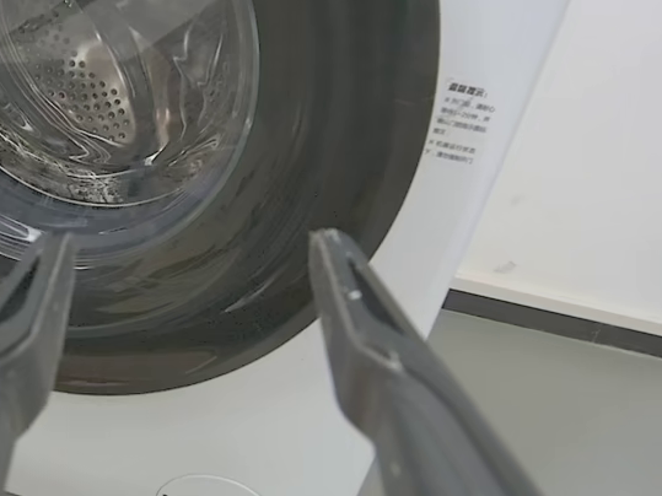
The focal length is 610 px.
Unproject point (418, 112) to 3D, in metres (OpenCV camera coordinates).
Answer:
(0.045, -0.074, 0.344)

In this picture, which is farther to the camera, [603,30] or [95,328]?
[603,30]

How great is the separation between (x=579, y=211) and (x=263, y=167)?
0.801m

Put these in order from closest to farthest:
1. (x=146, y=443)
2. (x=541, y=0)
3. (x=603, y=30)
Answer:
(x=541, y=0) < (x=146, y=443) < (x=603, y=30)

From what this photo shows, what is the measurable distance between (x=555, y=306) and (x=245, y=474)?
76.1 cm

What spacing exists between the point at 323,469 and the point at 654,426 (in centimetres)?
69.3

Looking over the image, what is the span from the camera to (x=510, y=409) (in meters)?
0.978

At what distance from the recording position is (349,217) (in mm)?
378

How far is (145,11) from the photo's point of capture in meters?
0.385

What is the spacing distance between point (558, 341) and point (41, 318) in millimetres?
1173

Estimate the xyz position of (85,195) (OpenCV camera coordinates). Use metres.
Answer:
(-0.192, -0.041, 0.453)

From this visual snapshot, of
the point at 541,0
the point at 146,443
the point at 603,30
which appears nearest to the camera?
the point at 541,0

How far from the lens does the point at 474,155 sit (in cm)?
39.5

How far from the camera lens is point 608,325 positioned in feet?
3.850

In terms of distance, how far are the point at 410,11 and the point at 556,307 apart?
36.25 inches

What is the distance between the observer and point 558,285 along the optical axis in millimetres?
1136

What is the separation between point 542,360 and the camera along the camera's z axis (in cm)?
111.3

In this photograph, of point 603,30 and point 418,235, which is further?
point 603,30

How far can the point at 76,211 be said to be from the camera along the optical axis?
45.0 centimetres

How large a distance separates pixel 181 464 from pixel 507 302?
756mm

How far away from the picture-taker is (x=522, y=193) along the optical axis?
105.1 centimetres

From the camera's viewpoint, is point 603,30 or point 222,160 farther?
point 603,30

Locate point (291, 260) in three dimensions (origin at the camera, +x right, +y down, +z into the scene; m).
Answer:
(-0.026, 0.008, 0.398)
